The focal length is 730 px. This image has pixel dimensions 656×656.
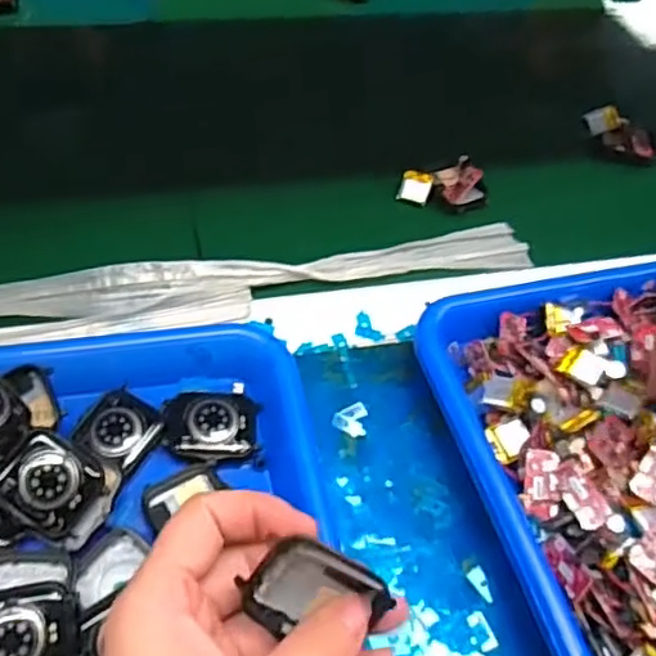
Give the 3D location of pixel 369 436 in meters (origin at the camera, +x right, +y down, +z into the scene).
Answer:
(0.021, 0.055, 0.391)

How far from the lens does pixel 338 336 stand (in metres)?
0.42

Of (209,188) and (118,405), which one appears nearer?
(118,405)

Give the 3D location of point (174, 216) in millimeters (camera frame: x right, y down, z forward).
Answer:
(-269, -196, 1254)

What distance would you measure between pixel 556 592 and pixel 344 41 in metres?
1.10

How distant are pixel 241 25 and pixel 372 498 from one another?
38.58 inches

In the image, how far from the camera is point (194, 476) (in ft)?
1.16

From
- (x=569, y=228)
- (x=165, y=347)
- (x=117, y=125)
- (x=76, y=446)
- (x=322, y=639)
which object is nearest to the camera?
(x=322, y=639)

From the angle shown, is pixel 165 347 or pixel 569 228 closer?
pixel 165 347

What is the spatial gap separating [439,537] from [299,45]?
102.9 centimetres

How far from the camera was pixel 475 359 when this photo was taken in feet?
1.32

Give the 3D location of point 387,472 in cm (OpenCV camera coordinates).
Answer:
(2.9, 7.2, 38.3)

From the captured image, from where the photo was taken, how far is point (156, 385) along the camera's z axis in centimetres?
37.9

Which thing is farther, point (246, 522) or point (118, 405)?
point (118, 405)

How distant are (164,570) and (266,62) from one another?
1.10 metres

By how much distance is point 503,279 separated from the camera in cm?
45.5

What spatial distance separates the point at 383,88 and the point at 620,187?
0.47 metres

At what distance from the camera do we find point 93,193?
115.9 centimetres

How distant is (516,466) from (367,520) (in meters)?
0.08

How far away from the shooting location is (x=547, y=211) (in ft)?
4.76

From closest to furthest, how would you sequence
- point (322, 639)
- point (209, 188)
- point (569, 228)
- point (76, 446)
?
point (322, 639) < point (76, 446) < point (209, 188) < point (569, 228)

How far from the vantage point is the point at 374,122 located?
134.5cm

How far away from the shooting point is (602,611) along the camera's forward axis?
1.071ft
